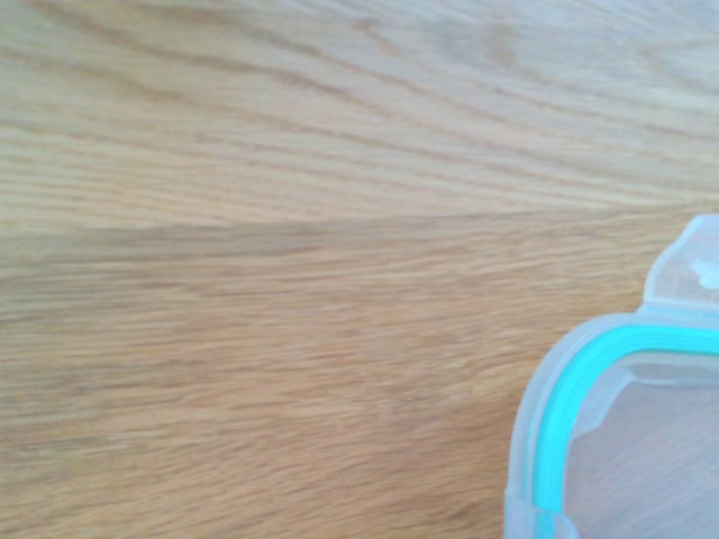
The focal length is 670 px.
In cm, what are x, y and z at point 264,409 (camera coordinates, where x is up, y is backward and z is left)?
(-3.3, -16.3, 2.5)

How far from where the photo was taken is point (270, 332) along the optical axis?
16.4 cm

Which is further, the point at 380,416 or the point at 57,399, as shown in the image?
the point at 380,416

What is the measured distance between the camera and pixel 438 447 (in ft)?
0.578

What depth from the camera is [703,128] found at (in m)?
0.206

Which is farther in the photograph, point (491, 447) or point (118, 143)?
point (491, 447)

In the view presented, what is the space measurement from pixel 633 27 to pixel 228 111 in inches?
4.78

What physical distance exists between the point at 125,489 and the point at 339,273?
0.230 feet

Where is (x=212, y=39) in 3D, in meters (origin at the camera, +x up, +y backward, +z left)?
(0.056, -0.161, 0.037)

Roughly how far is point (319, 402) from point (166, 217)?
58 millimetres

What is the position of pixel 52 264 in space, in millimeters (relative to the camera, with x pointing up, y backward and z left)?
(2, -150, 70)

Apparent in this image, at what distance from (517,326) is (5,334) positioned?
125 mm

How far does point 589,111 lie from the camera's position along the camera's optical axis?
193mm

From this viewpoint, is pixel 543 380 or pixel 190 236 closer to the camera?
pixel 190 236

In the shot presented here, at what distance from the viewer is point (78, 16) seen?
152mm

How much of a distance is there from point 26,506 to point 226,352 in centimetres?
5.3

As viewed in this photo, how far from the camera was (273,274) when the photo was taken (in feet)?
0.540

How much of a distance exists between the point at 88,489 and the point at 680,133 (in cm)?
18.7

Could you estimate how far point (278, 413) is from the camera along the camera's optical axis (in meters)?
0.164

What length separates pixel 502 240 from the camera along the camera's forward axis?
0.603ft

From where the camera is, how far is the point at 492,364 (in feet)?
0.596
